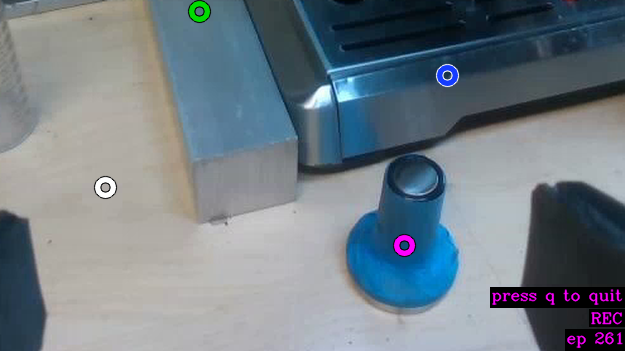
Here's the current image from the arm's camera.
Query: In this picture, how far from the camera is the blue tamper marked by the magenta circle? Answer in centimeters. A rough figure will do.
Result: 33 cm
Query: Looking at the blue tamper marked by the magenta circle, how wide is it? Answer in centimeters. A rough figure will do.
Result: 4 cm
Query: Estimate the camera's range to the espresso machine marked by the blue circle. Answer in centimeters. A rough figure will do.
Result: 37 cm
